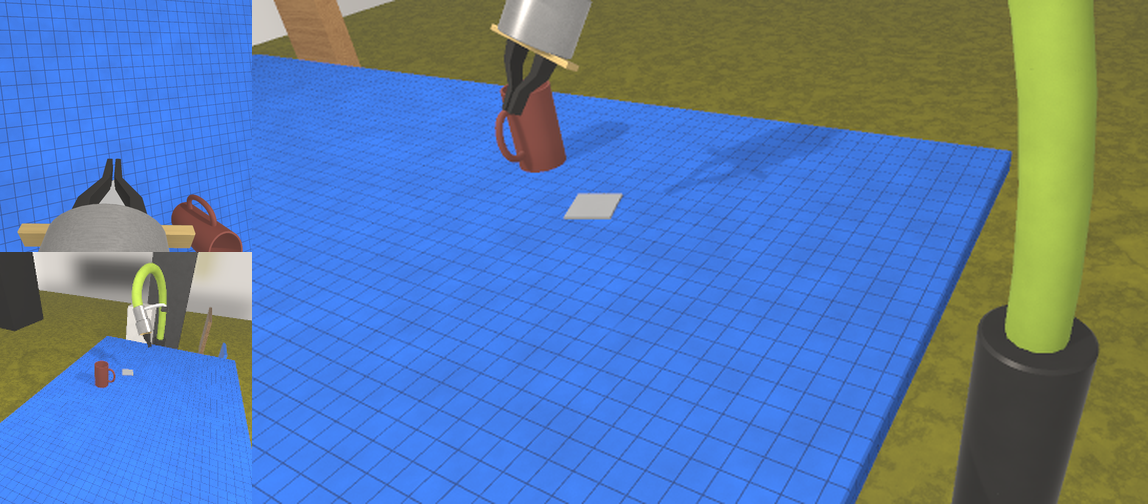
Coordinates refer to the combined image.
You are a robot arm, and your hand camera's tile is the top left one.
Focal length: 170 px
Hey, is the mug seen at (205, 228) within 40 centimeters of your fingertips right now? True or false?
true
